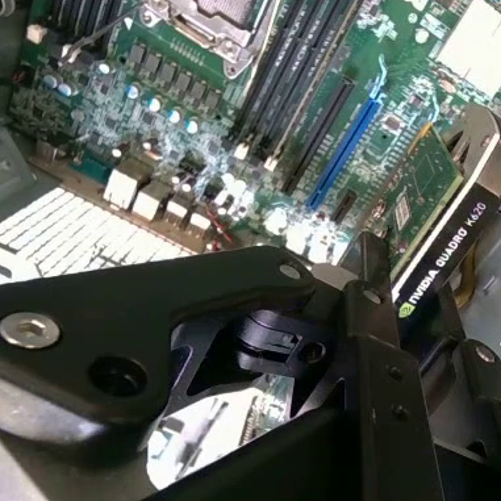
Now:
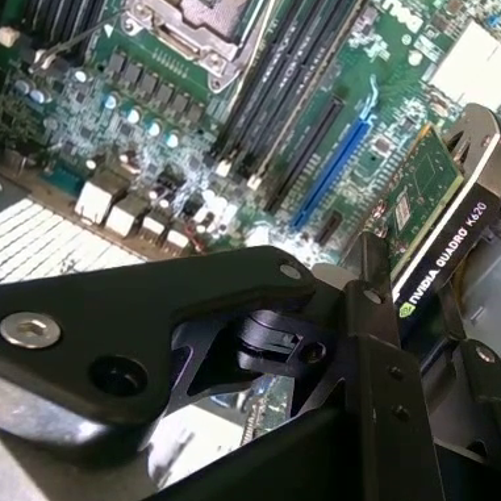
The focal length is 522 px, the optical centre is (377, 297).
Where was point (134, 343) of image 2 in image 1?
on the gripper
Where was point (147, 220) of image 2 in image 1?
[171, 204]
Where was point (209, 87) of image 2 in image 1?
[225, 73]
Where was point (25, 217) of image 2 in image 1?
[59, 204]
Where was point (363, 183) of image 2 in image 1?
[375, 161]
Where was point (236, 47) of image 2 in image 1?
[249, 34]
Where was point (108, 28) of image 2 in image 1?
[128, 21]
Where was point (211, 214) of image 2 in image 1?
[231, 197]
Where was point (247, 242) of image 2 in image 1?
[265, 225]
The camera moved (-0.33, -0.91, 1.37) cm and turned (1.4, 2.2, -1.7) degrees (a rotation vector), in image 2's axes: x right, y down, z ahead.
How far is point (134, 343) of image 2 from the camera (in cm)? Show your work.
In image 1: it moves with the camera, so can't triangulate
Estimated depth ≈ 7.3 cm
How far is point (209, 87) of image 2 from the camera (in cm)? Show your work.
In image 1: (225, 73)
Lens distortion: small
With the camera's turn undone = (225, 73) rotated by (-1.4, -2.2, 1.7) degrees = (211, 81)
Parallax in y = 81 − 87 = -6 px, too small to triangulate
Estimated depth ≈ 32.0 cm
